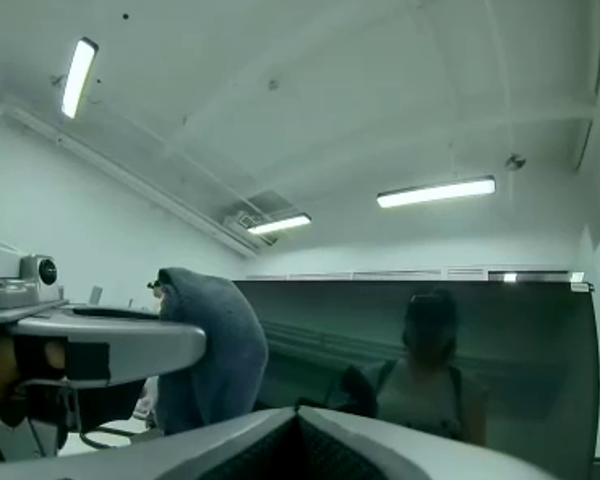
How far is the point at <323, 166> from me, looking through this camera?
It's 311.2cm away.
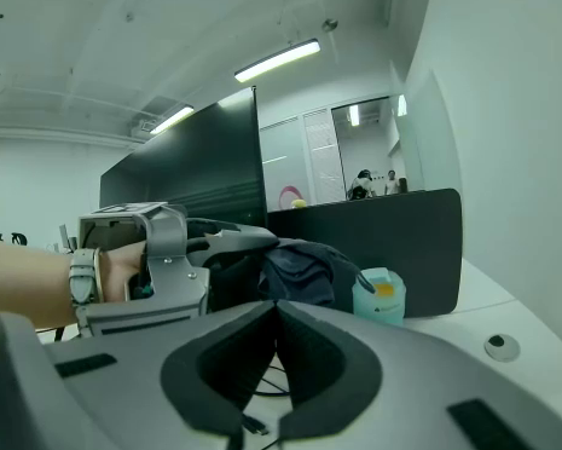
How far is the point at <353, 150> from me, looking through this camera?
It's 329.9cm away.
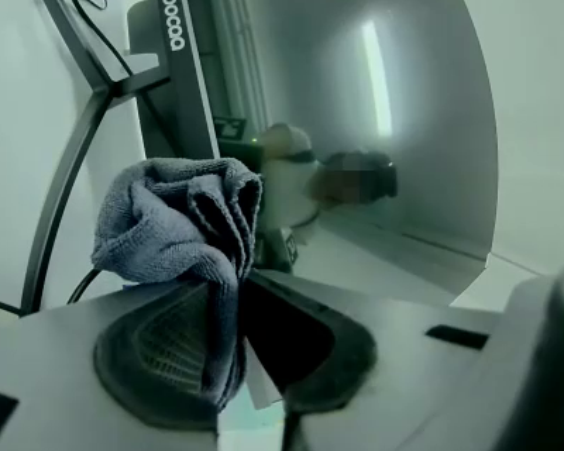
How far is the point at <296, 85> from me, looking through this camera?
It's 228.8cm away.
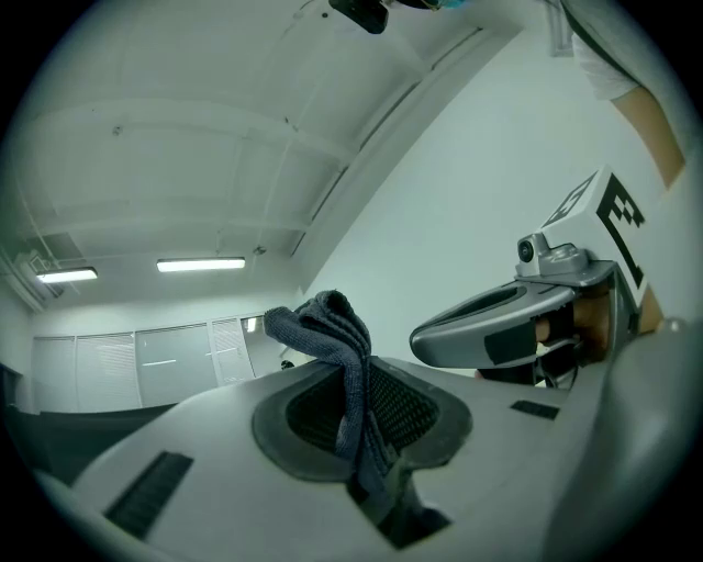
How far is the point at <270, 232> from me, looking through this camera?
It's 281.4cm away.
